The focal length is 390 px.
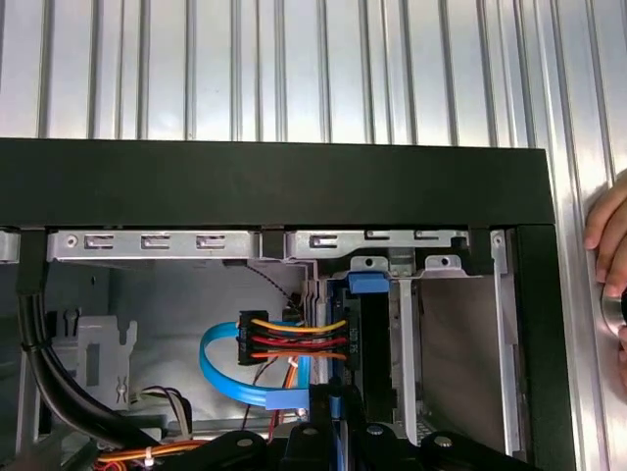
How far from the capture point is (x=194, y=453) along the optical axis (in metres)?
0.10

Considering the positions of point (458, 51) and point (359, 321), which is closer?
point (359, 321)

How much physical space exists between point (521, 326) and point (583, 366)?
253 millimetres

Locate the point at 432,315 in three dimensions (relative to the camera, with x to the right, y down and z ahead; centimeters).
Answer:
(8.9, 5.6, 29.0)

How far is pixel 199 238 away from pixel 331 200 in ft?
0.18

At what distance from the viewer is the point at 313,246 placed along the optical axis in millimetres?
163

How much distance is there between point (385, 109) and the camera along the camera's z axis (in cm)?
35.7

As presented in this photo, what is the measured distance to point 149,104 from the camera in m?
0.34

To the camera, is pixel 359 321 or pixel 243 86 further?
pixel 243 86

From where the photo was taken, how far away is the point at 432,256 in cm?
17.8

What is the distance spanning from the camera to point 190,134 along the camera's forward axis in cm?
33.6

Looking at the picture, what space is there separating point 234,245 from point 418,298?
8.33 inches

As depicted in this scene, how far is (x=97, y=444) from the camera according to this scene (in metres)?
0.25

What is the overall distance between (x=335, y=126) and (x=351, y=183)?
0.20m

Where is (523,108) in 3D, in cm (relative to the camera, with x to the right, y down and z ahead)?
(20.3, -12.7, 37.2)

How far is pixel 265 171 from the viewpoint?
0.525 feet

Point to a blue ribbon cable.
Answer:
(229, 377)

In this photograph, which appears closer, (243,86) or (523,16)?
(243,86)

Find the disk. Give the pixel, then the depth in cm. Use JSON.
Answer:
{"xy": [370, 353], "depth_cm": 17.5}
